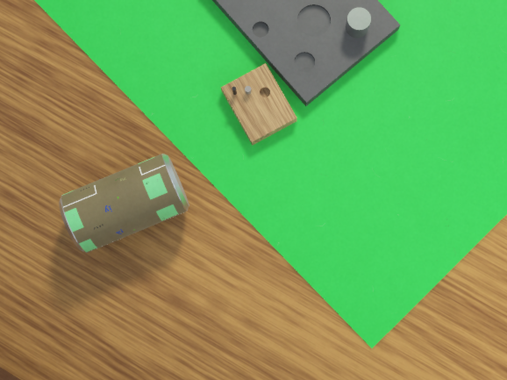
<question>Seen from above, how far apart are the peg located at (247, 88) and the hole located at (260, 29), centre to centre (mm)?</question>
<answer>about 73 mm</answer>
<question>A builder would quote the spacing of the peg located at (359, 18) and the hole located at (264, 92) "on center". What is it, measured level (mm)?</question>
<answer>about 127 mm</answer>
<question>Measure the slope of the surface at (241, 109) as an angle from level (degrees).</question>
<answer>about 0 degrees</answer>
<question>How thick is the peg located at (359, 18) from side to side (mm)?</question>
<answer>about 26 mm</answer>
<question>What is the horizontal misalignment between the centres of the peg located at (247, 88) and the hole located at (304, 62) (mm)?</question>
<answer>about 70 mm</answer>
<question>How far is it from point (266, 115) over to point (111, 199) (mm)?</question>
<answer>about 192 mm</answer>
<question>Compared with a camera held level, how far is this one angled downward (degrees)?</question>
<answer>about 80 degrees</answer>
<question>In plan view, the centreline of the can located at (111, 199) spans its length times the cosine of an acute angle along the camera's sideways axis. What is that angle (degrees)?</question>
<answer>about 23 degrees</answer>
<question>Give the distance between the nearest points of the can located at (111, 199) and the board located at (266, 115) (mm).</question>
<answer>about 87 mm</answer>
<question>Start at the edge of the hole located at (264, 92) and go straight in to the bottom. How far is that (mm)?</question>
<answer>about 6 mm</answer>
